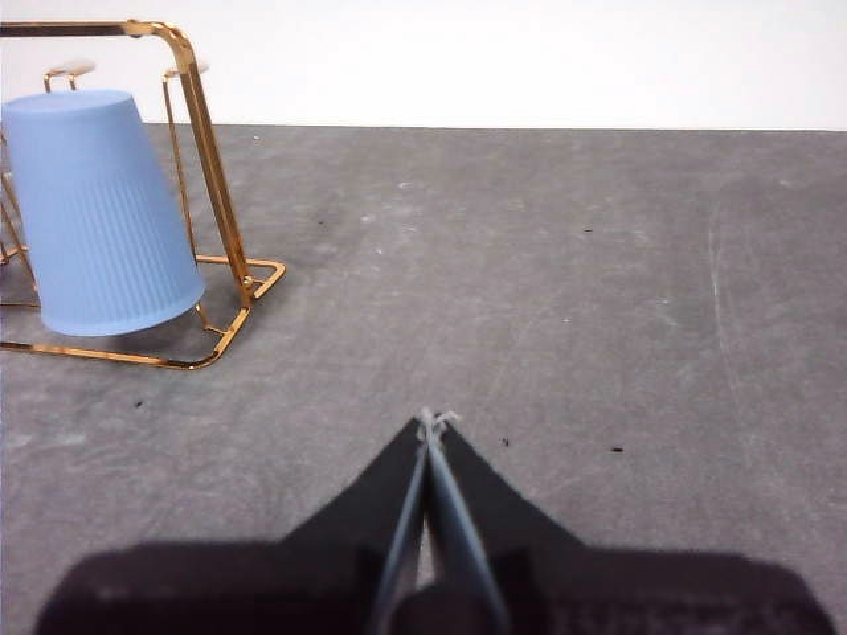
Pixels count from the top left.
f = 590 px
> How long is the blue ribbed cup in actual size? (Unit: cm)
~11.7 cm
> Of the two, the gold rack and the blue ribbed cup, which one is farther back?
the gold rack
